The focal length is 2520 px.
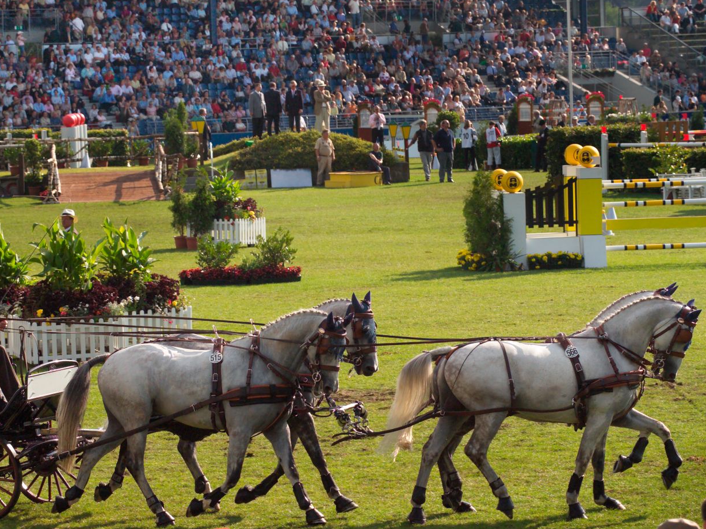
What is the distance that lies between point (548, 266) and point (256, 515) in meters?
23.2

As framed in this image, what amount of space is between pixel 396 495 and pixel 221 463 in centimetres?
269

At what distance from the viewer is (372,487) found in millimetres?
19577

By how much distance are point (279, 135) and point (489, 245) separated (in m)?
31.8

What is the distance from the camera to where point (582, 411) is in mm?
17871

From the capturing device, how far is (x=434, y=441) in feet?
58.3

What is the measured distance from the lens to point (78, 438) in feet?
62.8

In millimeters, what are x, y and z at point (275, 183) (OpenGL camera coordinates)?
(-2157, 2261, -70387)

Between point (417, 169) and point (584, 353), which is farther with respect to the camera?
point (417, 169)

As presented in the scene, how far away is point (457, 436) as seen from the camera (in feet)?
59.1

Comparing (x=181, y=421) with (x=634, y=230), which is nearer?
(x=181, y=421)

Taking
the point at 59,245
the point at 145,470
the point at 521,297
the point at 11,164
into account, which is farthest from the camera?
the point at 11,164

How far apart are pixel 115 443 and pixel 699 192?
132 ft

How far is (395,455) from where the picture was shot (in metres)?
18.8

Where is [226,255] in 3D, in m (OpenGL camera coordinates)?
(-2.06, 0.16, -41.17)

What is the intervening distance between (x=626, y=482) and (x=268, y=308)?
15.8 meters

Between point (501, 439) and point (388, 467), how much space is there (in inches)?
71.2

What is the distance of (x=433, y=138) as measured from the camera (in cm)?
6896

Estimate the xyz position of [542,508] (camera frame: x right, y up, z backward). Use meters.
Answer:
(1.34, -1.73, -17.83)

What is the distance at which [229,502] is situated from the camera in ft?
63.3

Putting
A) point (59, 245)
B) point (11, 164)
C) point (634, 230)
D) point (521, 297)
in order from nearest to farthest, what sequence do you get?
1. point (59, 245)
2. point (521, 297)
3. point (634, 230)
4. point (11, 164)

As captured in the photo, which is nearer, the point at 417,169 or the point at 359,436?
the point at 359,436

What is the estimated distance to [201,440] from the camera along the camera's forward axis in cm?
2195
